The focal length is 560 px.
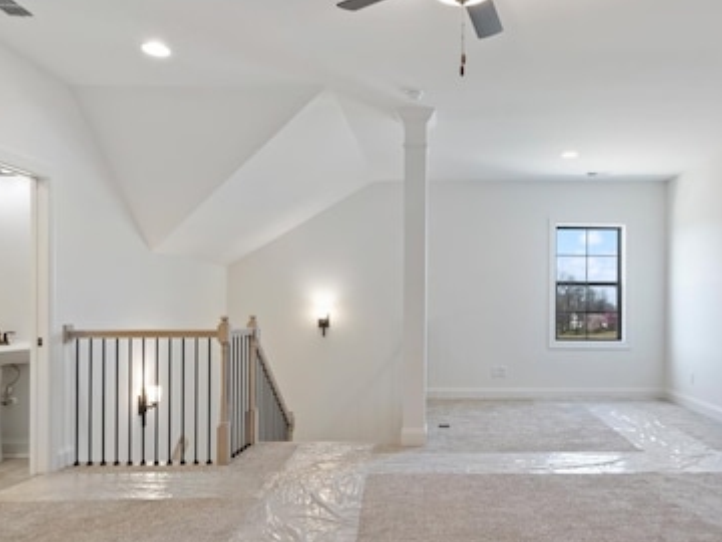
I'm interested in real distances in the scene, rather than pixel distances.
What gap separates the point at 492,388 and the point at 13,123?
5.43 metres

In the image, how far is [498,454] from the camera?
13.8ft

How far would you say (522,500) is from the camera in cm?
317

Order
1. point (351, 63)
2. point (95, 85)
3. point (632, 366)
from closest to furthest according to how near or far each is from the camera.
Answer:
point (351, 63)
point (95, 85)
point (632, 366)

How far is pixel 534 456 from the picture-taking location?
4119 millimetres

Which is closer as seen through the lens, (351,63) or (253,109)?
(351,63)

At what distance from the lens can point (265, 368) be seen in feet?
18.0

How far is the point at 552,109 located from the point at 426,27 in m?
1.68

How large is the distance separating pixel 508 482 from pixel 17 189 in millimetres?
4626

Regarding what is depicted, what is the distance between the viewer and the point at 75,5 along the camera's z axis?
3432 millimetres

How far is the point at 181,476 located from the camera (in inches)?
156

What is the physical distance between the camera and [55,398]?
14.1 feet

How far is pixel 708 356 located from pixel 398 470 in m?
3.88

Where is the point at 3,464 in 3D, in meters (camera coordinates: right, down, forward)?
(-2.72, 1.52, 4.66)

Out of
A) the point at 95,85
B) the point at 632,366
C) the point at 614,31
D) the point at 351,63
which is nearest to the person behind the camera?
the point at 614,31

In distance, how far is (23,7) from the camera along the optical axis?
350cm

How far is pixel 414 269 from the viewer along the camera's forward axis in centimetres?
464

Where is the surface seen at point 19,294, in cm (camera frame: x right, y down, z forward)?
(-277, 22, 507)

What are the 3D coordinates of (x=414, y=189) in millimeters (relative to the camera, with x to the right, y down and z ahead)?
(476, -667, 4708)

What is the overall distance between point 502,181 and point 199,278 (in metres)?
3.86

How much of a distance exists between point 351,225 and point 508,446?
3804mm

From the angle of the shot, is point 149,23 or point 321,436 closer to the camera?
point 149,23
